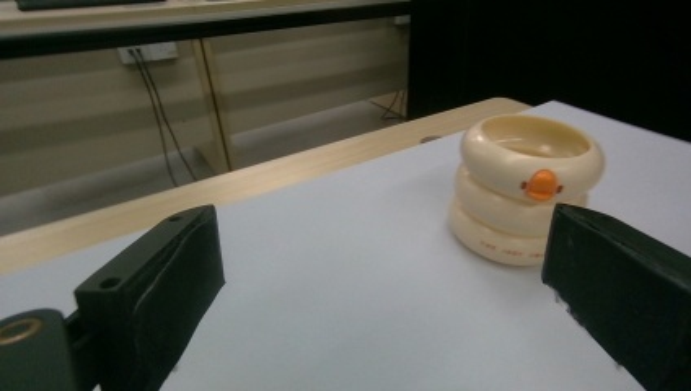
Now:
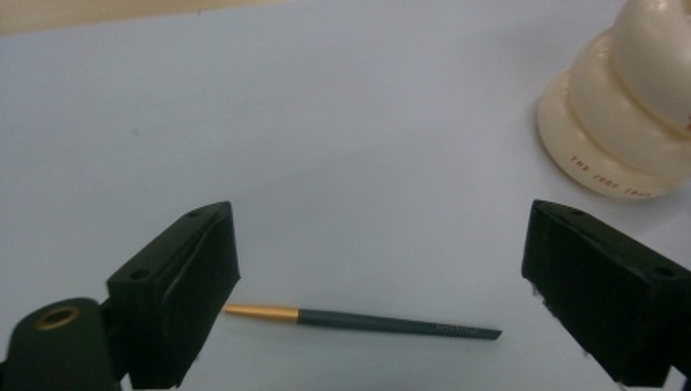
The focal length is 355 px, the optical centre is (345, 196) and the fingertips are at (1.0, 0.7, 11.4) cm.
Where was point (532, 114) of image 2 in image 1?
[449, 228]
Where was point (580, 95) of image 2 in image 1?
[469, 203]
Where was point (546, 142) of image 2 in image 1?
[462, 240]
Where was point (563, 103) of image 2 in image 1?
[461, 212]
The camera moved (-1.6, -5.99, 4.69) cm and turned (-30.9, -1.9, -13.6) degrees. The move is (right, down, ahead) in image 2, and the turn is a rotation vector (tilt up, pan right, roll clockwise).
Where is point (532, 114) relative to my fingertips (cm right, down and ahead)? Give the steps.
Match in image 1: (449, 228)
Lens distortion: small
Corrected for the turn = (449, 228) rotated by (30.9, 1.9, 13.6) degrees = (484, 55)
Parallax in y = 55 - 114 = -59 px
Pixels from centre = 55 - 196 = -141 px
Depth = (focal length · move down - pixels from centre · move ahead) / parallax = (355 · (-5.99) - (-141) · 4.69) / (-59) = (-2126.45 - (-661.29)) / (-59) = -1465.16 / (-59) = 24.8 cm
Right of the camera = (x - centre x) · depth / focal length = (532 - 345) · 24.8 / 355 = 13.1 cm
Down from the camera = (y - centre y) · depth / focal length = (114 - 196) · 24.8 / 355 = -5.7 cm
Offset = (right, down, depth) - fingertips = (13.1, -5.7, 24.8) - (1.0, 0.7, 11.4) = (12.1, -6.4, 13.4) cm
Is that point where the fingertips would close? no
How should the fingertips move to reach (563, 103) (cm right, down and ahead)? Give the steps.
Match in image 1: (461, 212)
Lens distortion: small
Corrected for the turn = (461, 212) rotated by (30.9, 1.9, 13.6) degrees = (505, 40)
Parallax in y = 40 - 103 = -63 px
Pixels from centre = 40 - 196 = -156 px
Depth = (focal length · move down - pixels from centre · move ahead) / parallax = (355 · (-5.99) - (-156) · 4.69) / (-63) = (-2126.45 - (-731.64)) / (-63) = -1394.81 / (-63) = 22.1 cm
Right of the camera = (x - centre x) · depth / focal length = (563 - 345) · 22.1 / 355 = 13.6 cm
Down from the camera = (y - centre y) · depth / focal length = (103 - 196) · 22.1 / 355 = -5.8 cm
Offset = (right, down, depth) - fingertips = (13.6, -5.8, 22.1) - (1.0, 0.7, 11.4) = (12.6, -6.5, 10.7) cm
Is that point where the fingertips would close? no
